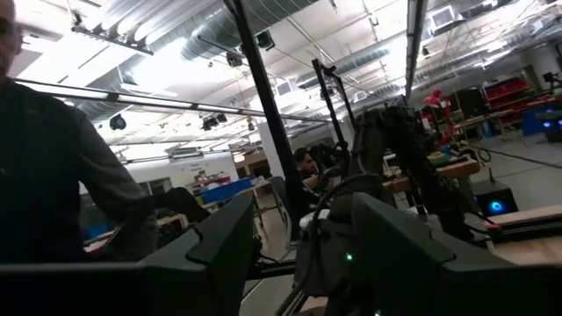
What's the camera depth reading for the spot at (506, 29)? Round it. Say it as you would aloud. Four hundred ninety-eight centimetres
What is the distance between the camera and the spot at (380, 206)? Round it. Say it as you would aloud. Nine centimetres
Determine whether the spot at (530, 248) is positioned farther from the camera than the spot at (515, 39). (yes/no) No
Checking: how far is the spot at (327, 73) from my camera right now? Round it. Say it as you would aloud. Two hundred forty-nine centimetres
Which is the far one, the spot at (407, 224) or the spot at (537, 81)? The spot at (537, 81)
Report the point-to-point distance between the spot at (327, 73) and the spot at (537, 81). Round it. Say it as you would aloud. Four hundred ninety centimetres
